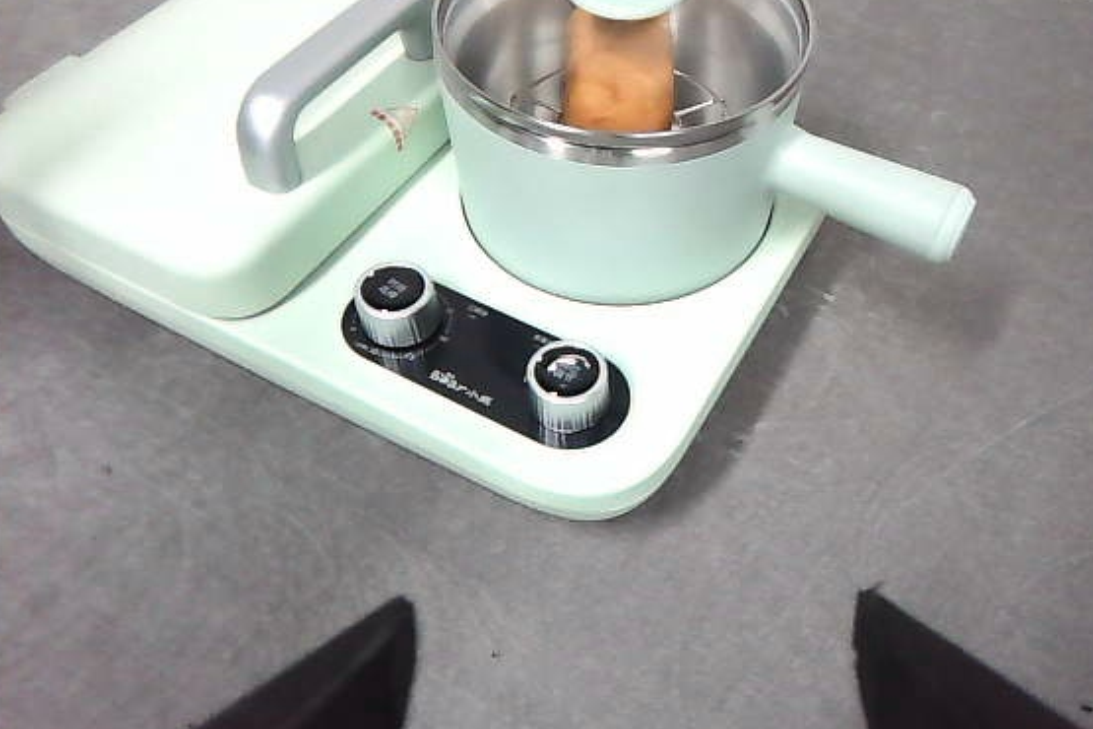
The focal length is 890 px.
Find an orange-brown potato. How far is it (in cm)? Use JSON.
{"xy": [619, 77], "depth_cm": 36.3}
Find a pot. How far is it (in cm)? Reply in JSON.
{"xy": [619, 217], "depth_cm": 35.5}
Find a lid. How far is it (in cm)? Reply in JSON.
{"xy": [111, 152], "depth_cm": 39.5}
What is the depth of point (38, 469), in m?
0.404
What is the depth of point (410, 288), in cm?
37.2
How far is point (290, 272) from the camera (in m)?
0.386
